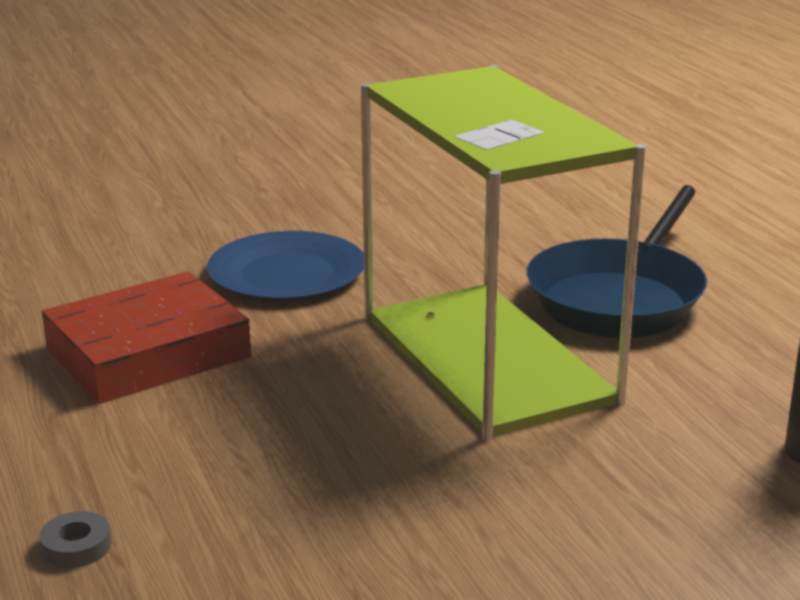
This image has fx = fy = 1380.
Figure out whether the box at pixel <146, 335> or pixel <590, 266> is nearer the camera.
the box at pixel <146, 335>
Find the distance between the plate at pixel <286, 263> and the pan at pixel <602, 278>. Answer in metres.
0.45 meters
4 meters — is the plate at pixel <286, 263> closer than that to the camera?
yes
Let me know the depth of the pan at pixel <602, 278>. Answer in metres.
1.93 meters
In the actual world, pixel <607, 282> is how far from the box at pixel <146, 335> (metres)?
0.65 meters
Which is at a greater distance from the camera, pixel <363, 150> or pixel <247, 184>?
pixel <247, 184>
